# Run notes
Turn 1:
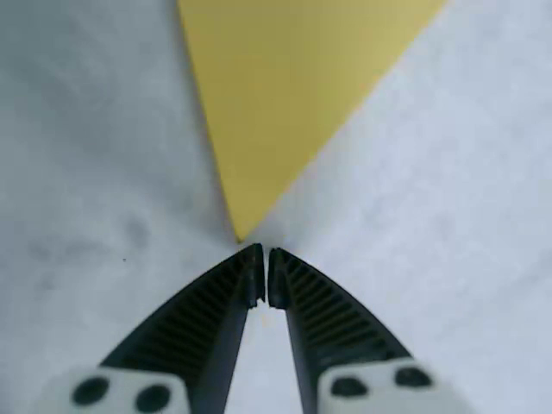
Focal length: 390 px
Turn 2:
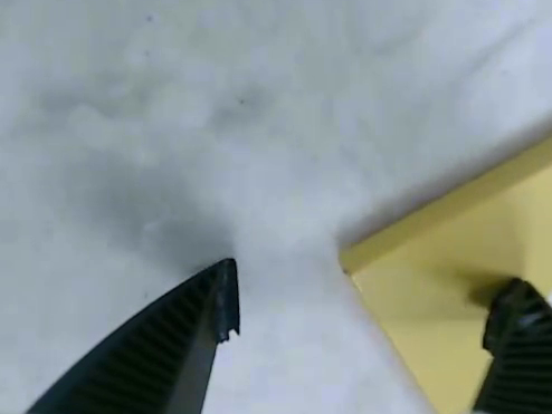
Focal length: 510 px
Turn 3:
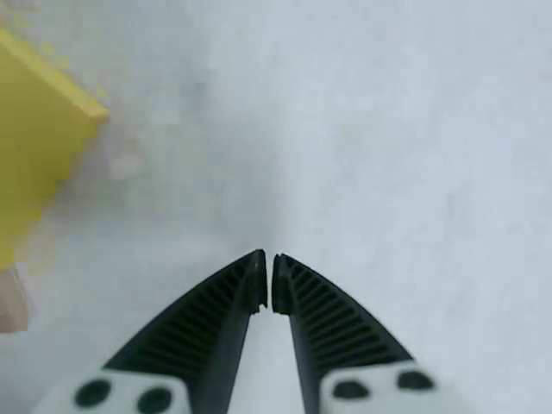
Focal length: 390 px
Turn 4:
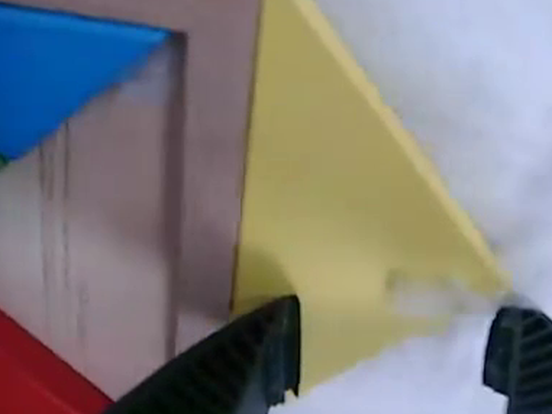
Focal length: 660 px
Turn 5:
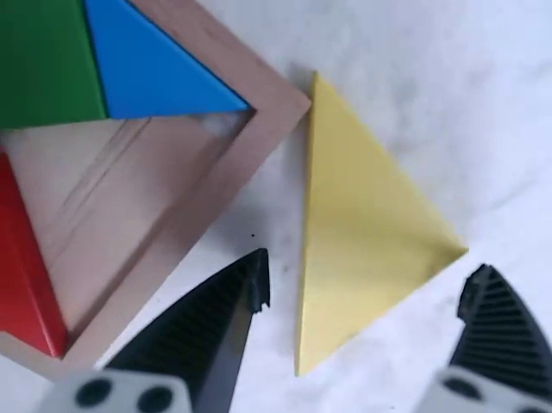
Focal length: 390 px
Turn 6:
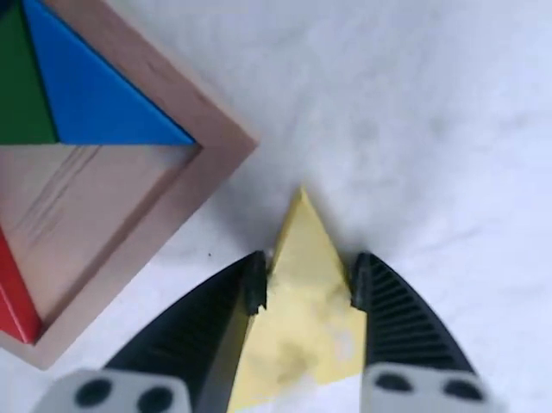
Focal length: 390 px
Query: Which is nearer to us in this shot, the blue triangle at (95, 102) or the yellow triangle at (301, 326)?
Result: blue triangle
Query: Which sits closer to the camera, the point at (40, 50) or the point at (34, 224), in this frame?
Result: point at (40, 50)
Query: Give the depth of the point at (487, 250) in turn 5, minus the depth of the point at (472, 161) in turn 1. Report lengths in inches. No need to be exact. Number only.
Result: 1
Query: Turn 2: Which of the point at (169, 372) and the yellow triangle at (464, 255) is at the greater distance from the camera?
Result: yellow triangle at (464, 255)
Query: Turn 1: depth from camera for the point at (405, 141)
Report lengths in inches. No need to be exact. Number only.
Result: 5
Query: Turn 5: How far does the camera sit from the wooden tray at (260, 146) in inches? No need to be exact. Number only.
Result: 5
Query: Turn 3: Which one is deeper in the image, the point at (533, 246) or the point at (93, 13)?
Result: point at (533, 246)
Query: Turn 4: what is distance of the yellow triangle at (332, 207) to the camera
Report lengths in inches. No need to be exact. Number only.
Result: 5
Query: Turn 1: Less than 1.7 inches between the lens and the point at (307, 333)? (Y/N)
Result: N
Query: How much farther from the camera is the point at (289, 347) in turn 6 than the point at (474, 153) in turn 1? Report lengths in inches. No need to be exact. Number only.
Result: 1
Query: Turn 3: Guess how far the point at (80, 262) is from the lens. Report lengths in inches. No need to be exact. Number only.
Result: 6
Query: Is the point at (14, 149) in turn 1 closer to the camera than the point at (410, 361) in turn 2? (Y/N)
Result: Y
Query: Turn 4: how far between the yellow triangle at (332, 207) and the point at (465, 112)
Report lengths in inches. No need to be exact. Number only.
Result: 1
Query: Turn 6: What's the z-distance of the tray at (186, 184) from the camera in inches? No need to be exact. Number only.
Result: 4
